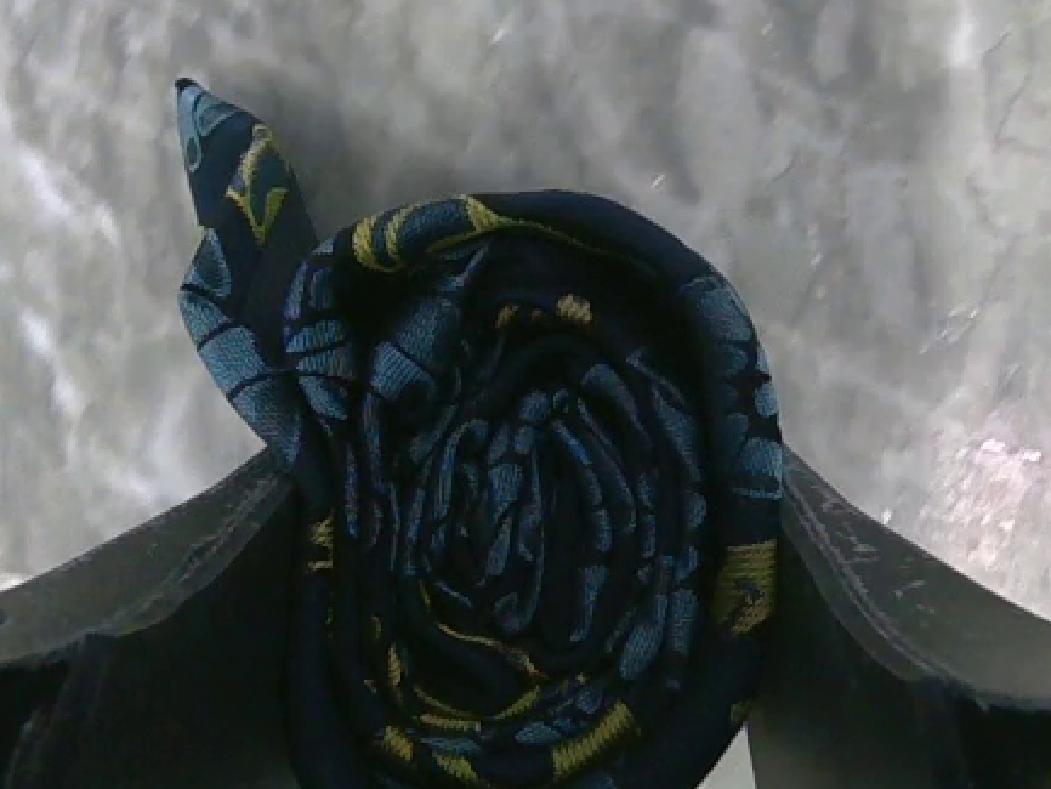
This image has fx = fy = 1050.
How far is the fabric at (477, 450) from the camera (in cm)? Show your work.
Physical span ≈ 5.2 cm
Endpoints: (302, 494), (771, 379)
Span in pixels = √((771 − 302)² + (494 − 379)²) = 483 px
Distance = focal length × physical span ÷ span in pixels = 1050 × 5.2 ÷ 483 = 11.3 cm
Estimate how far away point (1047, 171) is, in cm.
16.6
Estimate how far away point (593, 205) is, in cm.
11.5
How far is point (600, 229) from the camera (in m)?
0.113
